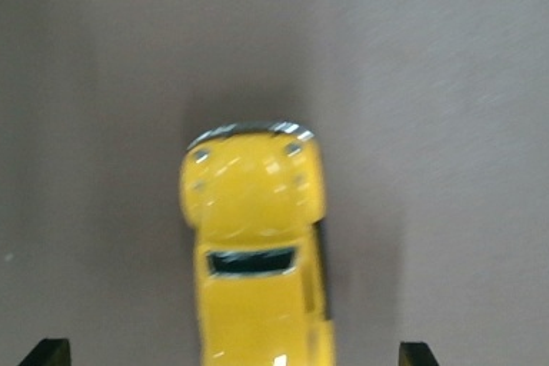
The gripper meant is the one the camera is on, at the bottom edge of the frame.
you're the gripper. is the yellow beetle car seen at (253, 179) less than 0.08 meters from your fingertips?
Yes.
